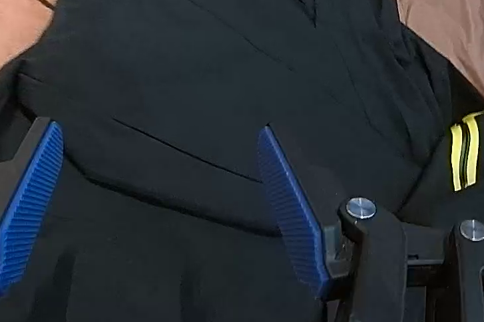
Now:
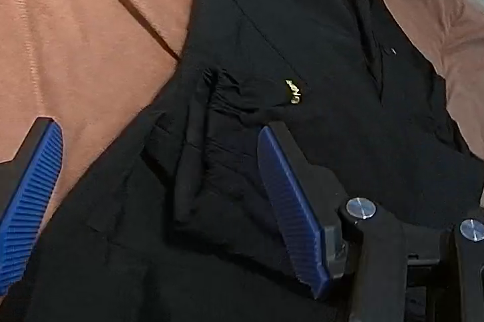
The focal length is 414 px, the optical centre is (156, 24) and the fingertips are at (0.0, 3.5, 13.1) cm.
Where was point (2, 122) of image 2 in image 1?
out of view
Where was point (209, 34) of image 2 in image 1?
out of view
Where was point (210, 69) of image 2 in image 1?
[90, 15]
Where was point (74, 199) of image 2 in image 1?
out of view
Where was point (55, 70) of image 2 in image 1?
out of view
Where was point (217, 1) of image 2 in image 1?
out of view
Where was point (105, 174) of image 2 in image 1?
out of view
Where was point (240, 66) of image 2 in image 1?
[126, 8]
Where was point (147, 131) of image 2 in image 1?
[9, 80]
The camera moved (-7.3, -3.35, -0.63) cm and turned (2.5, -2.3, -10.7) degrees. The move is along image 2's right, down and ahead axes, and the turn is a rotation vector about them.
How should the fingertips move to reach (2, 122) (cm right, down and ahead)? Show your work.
Match in image 1: out of view, so can't triangulate
Depth by eye ≈ 21.5 cm
Right of the camera ≈ -8.6 cm
Down from the camera ≈ 5.4 cm
Offset = (right, down, depth) − fingertips = (-8.6, 5.4, 21.5) − (0.0, 3.5, 13.1) = (-8.6, 1.9, 8.4) cm
Between the fingers? no
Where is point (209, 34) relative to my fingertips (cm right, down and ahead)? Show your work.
Match in image 1: out of view, so can't triangulate
Depth by eye ≈ 30.0 cm
Right of the camera = (x − centre x) × depth / focal length = (209 − 156) × 30.0 / 414 = 3.8 cm
Down from the camera = (y − centre y) × depth / focal length = (34 − 24) × 30.0 / 414 = 0.7 cm
Offset = (right, down, depth) − fingertips = (3.8, 0.7, 30.0) − (0.0, 3.5, 13.1) = (3.8, -2.8, 16.9) cm
Between the fingers? no
